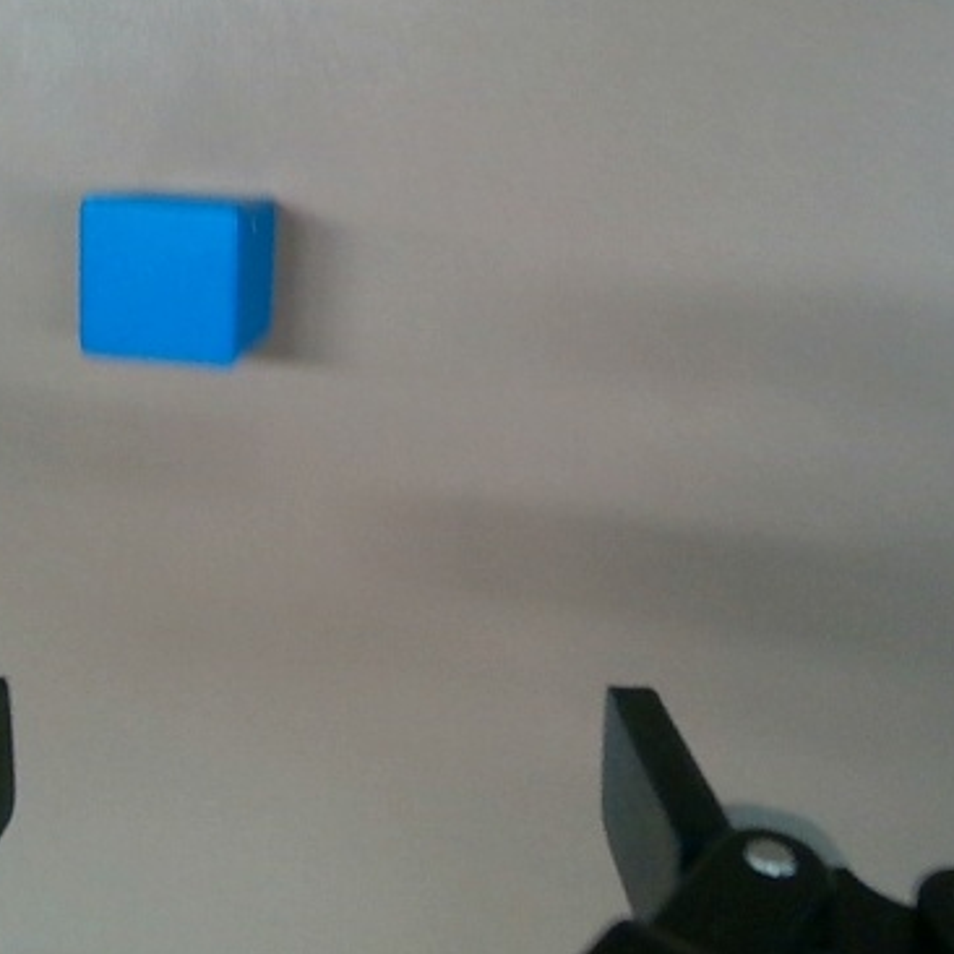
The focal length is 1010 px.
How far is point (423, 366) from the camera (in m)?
0.343
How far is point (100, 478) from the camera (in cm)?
36.4
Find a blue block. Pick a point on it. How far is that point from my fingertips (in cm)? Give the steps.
Where the fingertips would meet: at (318, 710), depth ≈ 16.4 cm
Blue block: at (173, 267), depth ≈ 29.6 cm
Forward = object depth - fingertip depth = 29.6 - 16.4 = 13.2 cm
Right of the fingertips ≈ -5.1 cm
Down from the fingertips ≈ -8.2 cm
Distance = √(forward² + right² + down²) = √(13.2² + (-5.1)² + (-8.2)²) = 16.4 cm
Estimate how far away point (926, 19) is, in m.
0.303
